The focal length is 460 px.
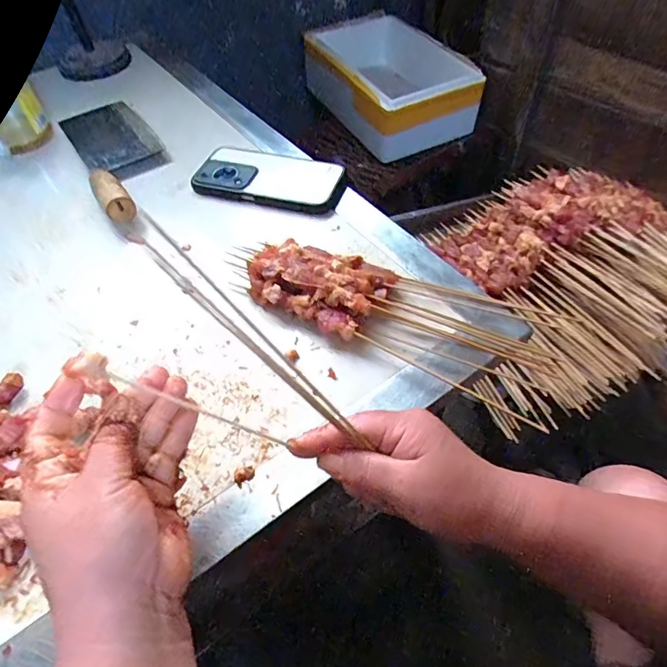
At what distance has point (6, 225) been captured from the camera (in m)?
0.512

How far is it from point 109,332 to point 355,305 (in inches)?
8.85

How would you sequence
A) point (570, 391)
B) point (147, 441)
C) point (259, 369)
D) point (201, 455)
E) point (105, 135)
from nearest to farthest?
point (147, 441), point (201, 455), point (259, 369), point (570, 391), point (105, 135)

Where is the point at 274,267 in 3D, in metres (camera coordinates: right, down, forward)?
(-0.052, -0.058, 0.400)

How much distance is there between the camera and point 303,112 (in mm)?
1002

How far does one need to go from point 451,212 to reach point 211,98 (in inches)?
15.44

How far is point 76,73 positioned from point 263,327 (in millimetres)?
640

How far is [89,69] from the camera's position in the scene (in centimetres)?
74.4

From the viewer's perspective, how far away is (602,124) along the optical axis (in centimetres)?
89.0

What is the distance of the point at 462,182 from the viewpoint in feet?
3.277

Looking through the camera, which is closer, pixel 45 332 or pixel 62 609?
pixel 62 609

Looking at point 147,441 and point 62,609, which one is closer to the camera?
point 62,609

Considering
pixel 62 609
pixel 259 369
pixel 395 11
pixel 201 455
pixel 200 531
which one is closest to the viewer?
pixel 62 609

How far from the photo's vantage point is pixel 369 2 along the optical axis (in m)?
1.037

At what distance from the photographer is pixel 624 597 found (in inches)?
10.47

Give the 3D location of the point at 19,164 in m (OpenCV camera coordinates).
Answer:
(-0.402, -0.216, 0.584)

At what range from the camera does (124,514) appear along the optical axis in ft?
0.720

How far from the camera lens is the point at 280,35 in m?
0.930

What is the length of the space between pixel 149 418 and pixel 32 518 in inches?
3.06

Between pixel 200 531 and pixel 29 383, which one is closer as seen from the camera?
pixel 200 531

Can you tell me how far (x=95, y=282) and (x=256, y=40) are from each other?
732 millimetres

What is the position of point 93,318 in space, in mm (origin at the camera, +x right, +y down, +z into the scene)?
(-222, -14, 423)

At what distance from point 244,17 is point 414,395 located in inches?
36.10
